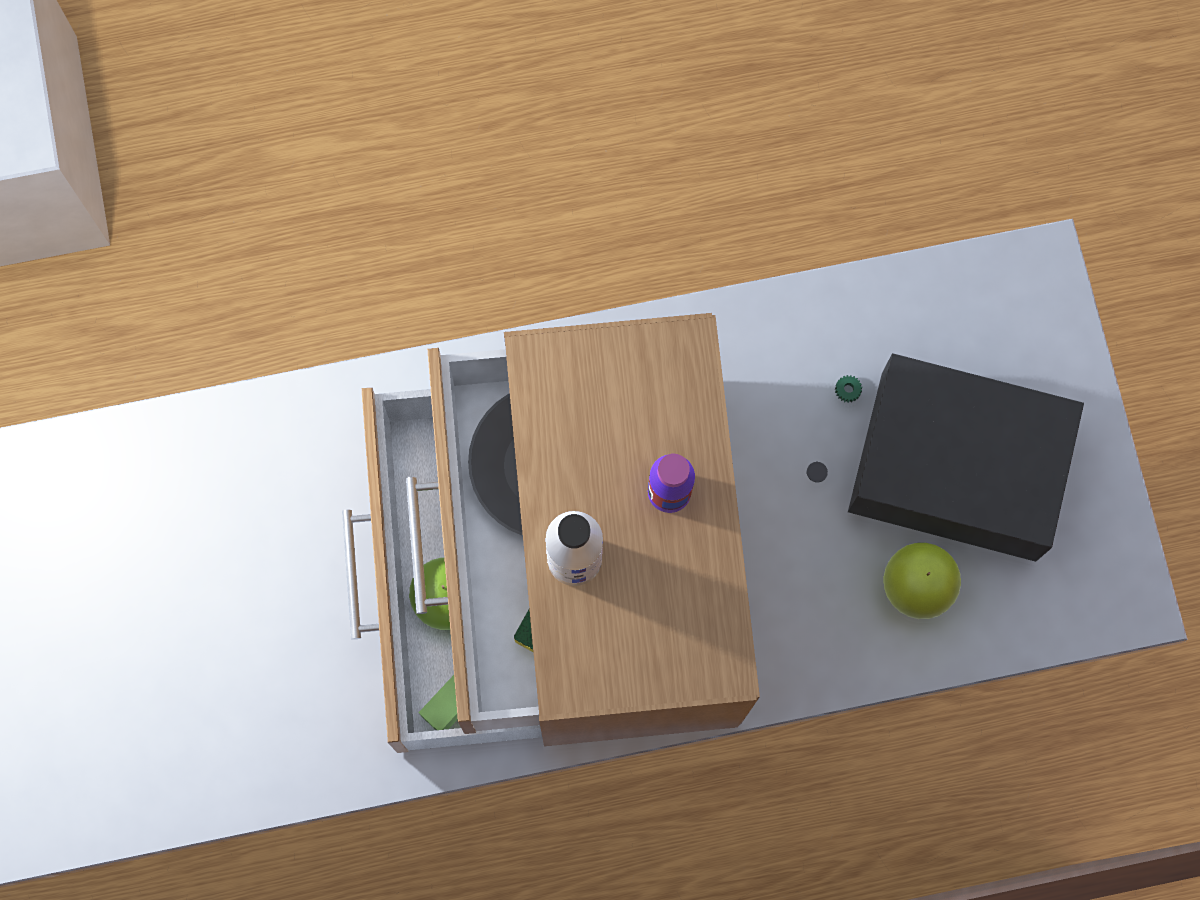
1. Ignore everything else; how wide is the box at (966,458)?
~0.22 m
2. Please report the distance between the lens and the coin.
~2.36 m
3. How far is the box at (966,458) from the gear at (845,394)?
~0.17 m
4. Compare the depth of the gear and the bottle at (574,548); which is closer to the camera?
the bottle
